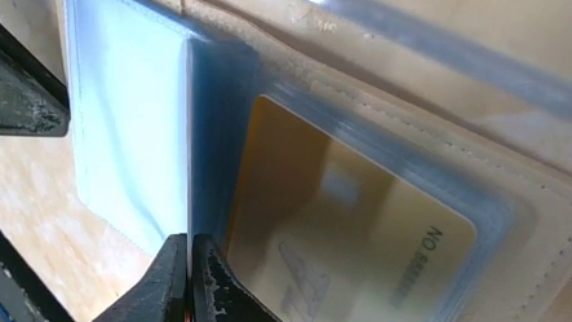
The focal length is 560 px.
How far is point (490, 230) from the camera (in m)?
0.108
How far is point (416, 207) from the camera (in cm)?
11.7
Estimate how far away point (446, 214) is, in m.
0.113
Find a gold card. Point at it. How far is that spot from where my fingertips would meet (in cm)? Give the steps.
Where the fingertips would meet: pixel (192, 246), depth ≈ 14.9 cm
Gold card: pixel (349, 246), depth ≈ 13.6 cm
Ahead = object depth - fingertip depth = 13.6 - 14.9 = -1.3 cm
Right of the fingertips ≈ 3.8 cm
Down from the fingertips ≈ -0.2 cm
Total distance = √(ahead² + right² + down²) = √((-1.3)² + 3.8² + (-0.2)²) = 4.0 cm
